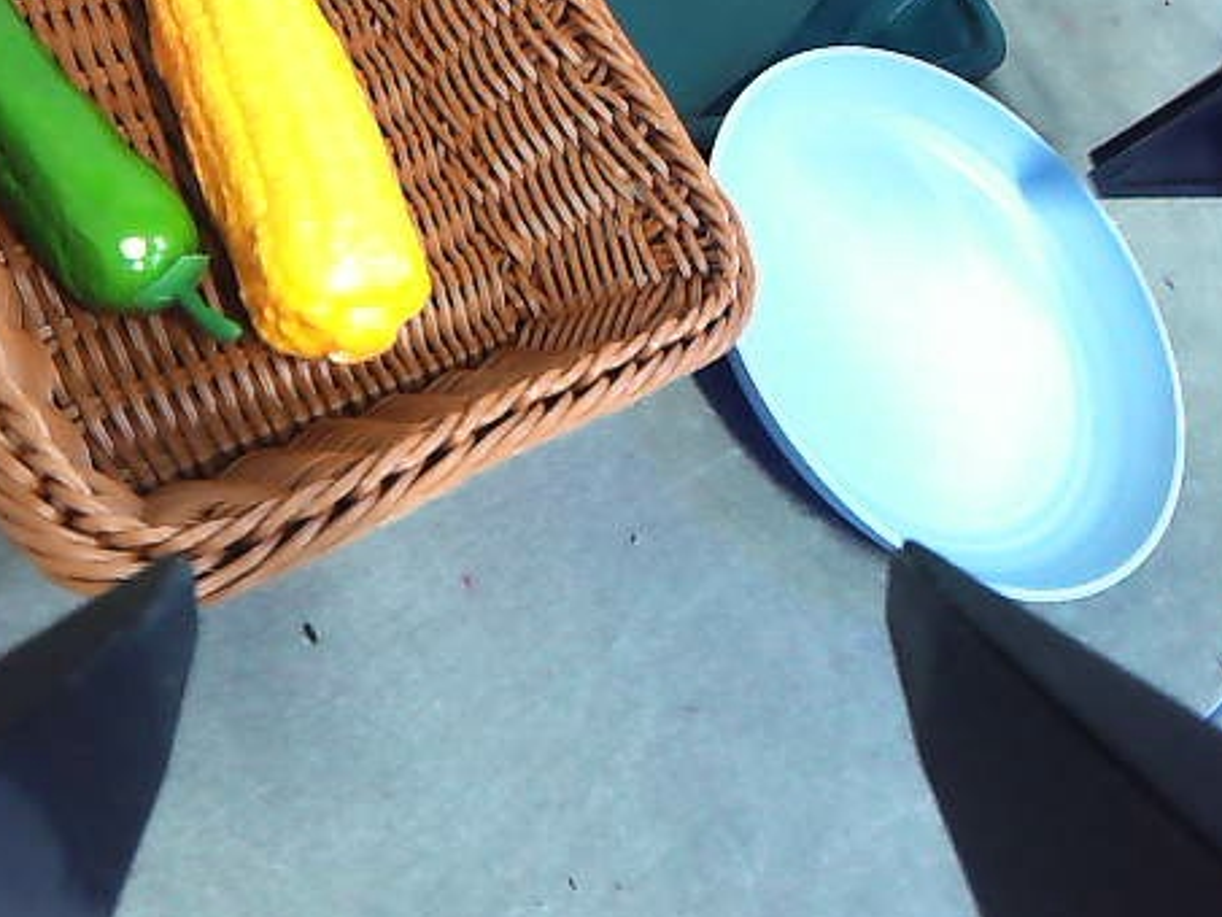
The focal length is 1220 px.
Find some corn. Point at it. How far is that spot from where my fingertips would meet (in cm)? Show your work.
Where the fingertips would meet: pixel (556, 581), depth ~ 12.3 cm
Corn: pixel (289, 152), depth ~ 28.6 cm
Ahead = object depth - fingertip depth = 28.6 - 12.3 = 16.3 cm
Right of the fingertips ~ -6.1 cm
Down from the fingertips ~ -6.1 cm
Straight-line distance = sqrt(ahead**2 + right**2 + down**2) = sqrt(16.3**2 + (-6.1)**2 + (-6.1)**2) = 18.4 cm
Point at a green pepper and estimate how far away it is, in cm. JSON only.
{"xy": [90, 206], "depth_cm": 27.5}
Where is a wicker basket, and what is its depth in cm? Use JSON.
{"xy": [128, 440], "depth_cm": 28.6}
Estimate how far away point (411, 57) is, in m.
0.367
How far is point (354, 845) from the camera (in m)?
0.278
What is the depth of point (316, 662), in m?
0.293
